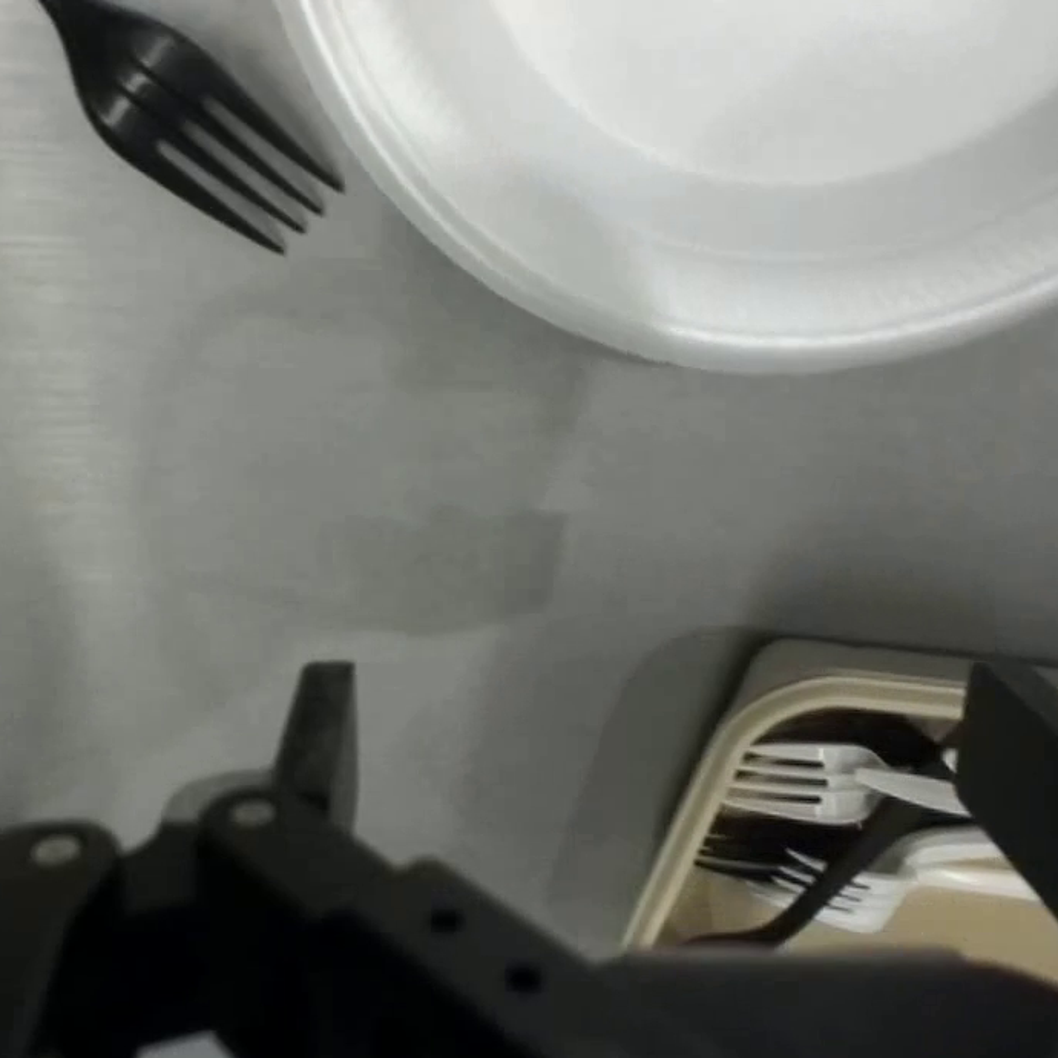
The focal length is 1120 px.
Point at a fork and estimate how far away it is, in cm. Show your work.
Position in the image: (155, 86)
Endpoints: (129, 162), (219, 66)
Size in pixels = sqrt((219 - 129)^2 + (162 - 66)^2) = 132 px
Physical size ≈ 2.8 cm
Depth = focal length * physical size / size in pixels = 1120 * 2.8 / 132 = 23.8 cm
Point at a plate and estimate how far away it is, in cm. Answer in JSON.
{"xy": [775, 186], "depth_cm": 25.2}
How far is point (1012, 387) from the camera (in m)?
0.287
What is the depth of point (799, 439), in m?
0.295
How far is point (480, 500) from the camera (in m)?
0.304
